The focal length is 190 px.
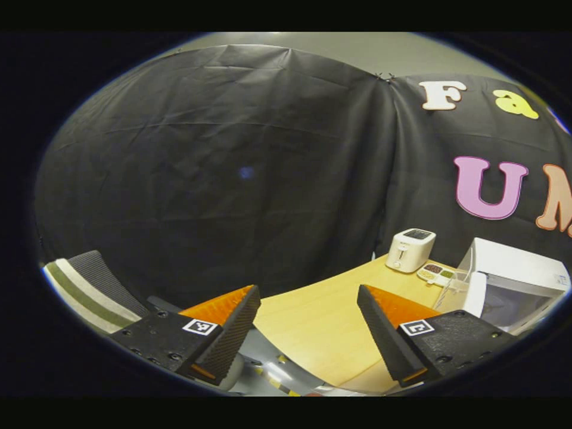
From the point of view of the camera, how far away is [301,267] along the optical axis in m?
0.740

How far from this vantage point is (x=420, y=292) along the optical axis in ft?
1.342

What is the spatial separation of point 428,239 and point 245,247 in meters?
0.636

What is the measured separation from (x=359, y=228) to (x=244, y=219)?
0.494 m

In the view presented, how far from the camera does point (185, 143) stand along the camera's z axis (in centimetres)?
49.8

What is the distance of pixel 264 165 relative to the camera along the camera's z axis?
1.951 ft

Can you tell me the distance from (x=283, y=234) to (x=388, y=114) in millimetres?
765

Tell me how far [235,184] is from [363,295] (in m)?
0.537

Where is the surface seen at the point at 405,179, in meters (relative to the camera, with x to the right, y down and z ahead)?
(0.514, -0.177, 0.697)

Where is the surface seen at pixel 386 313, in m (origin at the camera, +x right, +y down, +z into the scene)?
(0.058, 0.068, 0.088)

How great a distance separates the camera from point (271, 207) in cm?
64.0

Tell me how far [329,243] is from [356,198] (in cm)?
24.9

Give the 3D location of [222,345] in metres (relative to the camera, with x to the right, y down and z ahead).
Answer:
(-0.033, 0.070, 0.067)

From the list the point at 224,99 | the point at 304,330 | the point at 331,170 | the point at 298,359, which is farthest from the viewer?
the point at 331,170

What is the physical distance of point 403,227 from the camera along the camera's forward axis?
718 mm

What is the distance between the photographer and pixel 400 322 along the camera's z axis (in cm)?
7.5

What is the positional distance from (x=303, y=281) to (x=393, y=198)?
0.583 metres

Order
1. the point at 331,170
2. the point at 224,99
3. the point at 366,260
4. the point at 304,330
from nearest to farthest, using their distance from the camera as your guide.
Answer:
1. the point at 304,330
2. the point at 224,99
3. the point at 331,170
4. the point at 366,260

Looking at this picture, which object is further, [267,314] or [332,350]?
[267,314]

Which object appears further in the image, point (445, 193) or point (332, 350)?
point (445, 193)

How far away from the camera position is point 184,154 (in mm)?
506

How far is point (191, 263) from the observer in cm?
59.5

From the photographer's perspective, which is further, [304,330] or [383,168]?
[383,168]
